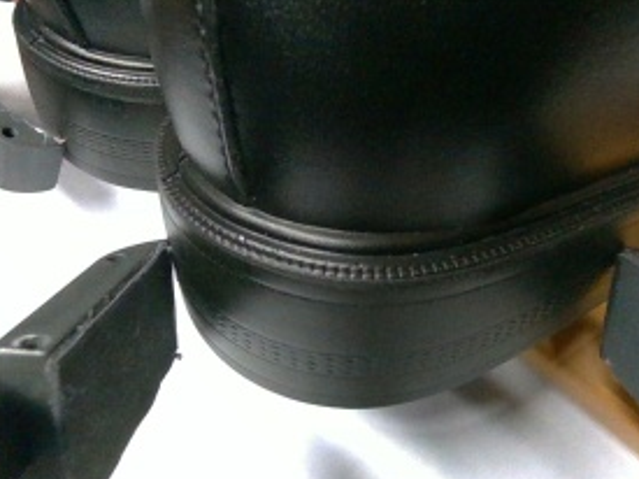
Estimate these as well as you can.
How far off is pixel 570,375 from whoever took this picture, in m?
=> 0.127 m
From the camera, how far is the black shoe at pixel 498,124, in m?
=> 0.068 m
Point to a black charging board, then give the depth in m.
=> not in view
